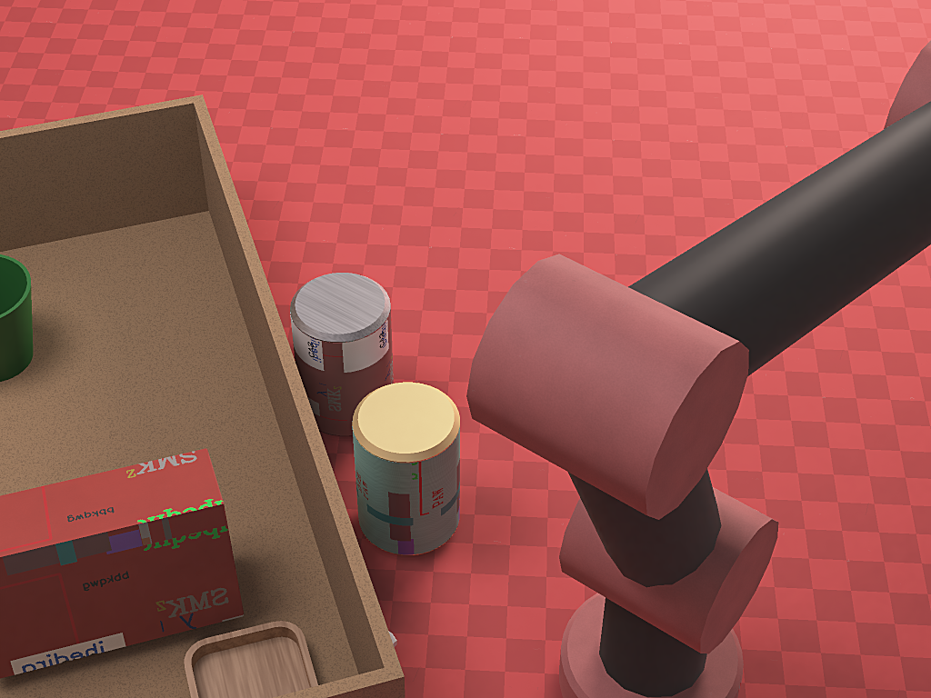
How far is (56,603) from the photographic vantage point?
3.346 ft

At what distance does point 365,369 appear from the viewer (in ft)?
3.811

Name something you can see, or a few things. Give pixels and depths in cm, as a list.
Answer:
- can (407,467): 105.8 cm

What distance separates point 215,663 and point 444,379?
0.310m

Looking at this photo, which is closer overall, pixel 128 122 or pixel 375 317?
pixel 375 317

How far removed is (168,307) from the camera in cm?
130.8

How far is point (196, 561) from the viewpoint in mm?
1037

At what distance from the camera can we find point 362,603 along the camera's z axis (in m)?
0.958

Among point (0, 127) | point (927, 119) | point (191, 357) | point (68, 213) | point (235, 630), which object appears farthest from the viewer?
point (0, 127)

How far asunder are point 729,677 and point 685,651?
60mm

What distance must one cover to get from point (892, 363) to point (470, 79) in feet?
1.692

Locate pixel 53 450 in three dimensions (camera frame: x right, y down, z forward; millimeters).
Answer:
(-313, 77, 1196)

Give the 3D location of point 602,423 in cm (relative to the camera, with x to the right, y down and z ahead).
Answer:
(6.0, 3.3, 69.6)

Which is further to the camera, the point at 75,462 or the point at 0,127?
the point at 0,127

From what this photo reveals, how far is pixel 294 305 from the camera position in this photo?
45.50 inches

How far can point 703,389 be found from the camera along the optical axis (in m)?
0.699

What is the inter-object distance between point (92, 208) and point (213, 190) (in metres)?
0.118

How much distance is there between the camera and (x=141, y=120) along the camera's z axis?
130.9cm
